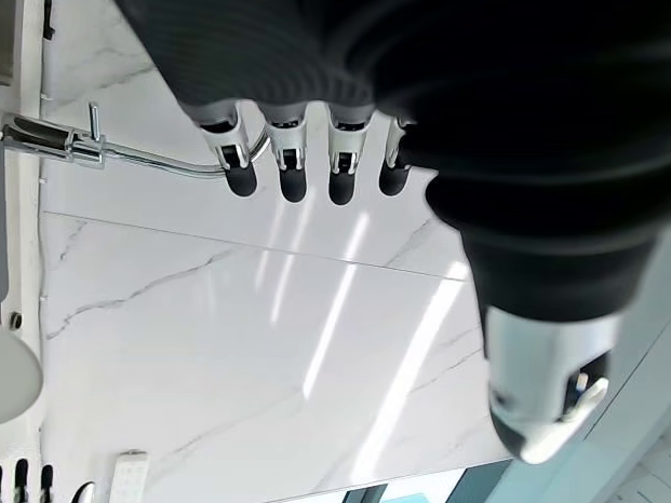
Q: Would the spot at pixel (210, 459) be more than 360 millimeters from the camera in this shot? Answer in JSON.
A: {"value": true}
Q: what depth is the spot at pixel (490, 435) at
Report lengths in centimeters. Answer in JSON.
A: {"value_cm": 130}
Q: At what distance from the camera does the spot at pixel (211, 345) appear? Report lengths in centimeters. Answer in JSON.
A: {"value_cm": 72}
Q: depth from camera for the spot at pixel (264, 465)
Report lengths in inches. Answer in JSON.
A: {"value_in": 36}
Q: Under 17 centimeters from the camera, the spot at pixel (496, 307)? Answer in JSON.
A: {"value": true}
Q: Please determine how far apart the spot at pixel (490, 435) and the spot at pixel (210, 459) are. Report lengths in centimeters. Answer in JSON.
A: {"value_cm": 107}
